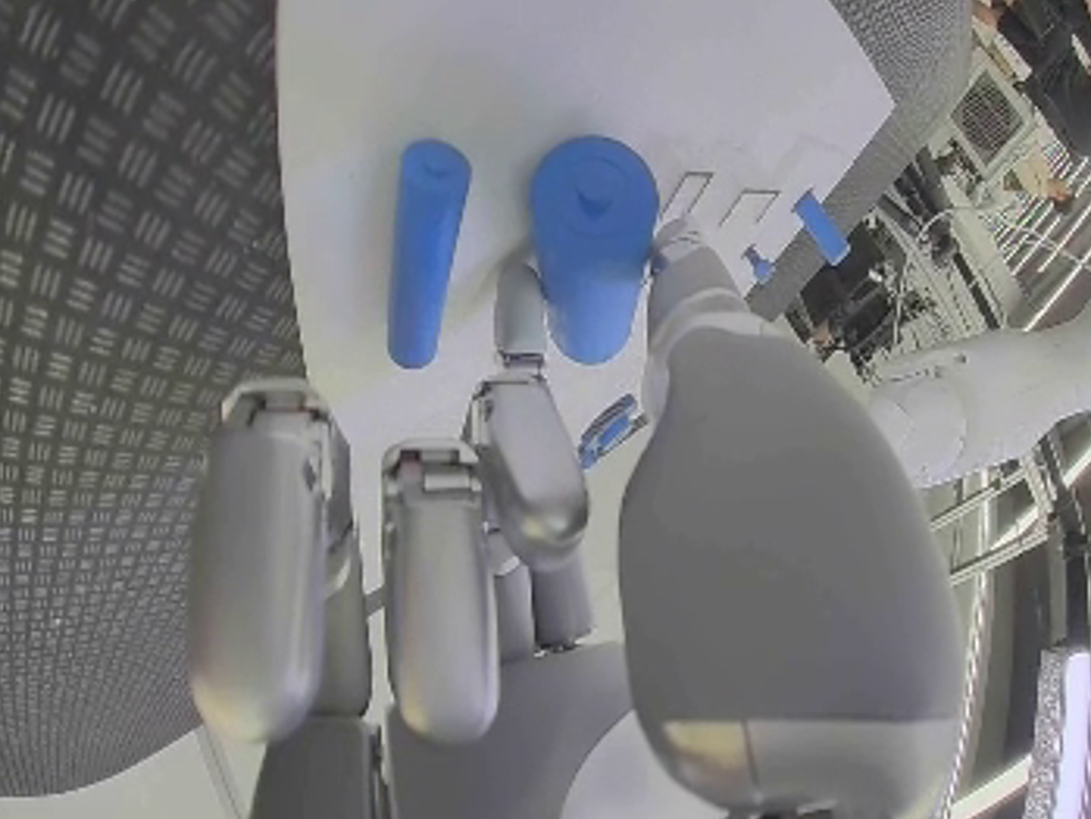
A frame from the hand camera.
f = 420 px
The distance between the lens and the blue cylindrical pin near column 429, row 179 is 0.07 meters.
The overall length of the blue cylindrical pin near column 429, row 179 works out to 0.05 meters.
